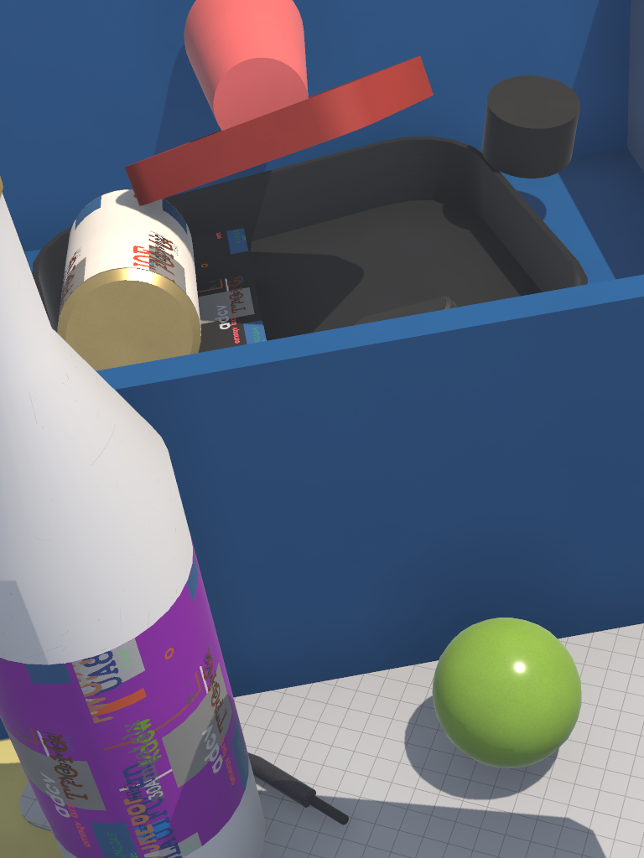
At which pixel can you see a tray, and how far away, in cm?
(281, 131), 61.9 cm

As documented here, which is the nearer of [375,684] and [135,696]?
[135,696]

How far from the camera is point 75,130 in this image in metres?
0.810

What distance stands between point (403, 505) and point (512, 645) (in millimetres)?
66

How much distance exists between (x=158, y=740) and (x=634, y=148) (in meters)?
0.566

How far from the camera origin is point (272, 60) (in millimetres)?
671

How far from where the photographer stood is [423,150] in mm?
817

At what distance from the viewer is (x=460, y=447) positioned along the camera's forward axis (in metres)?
0.491

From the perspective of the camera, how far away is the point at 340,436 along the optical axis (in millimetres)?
481

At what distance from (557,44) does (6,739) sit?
522 millimetres

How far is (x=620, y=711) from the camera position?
0.534 m

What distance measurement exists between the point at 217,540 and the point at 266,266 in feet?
1.081

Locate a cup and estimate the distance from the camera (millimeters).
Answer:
(246, 56), 672 millimeters

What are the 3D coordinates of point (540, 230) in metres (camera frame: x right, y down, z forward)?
(0.118, -0.107, 0.724)

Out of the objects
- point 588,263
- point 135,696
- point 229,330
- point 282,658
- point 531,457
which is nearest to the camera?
point 135,696

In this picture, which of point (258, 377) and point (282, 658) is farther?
point (282, 658)

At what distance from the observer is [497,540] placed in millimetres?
525

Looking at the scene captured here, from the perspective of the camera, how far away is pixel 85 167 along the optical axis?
82.6 cm

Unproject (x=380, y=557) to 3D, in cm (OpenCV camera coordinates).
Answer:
(2.3, 5.0, 52.2)
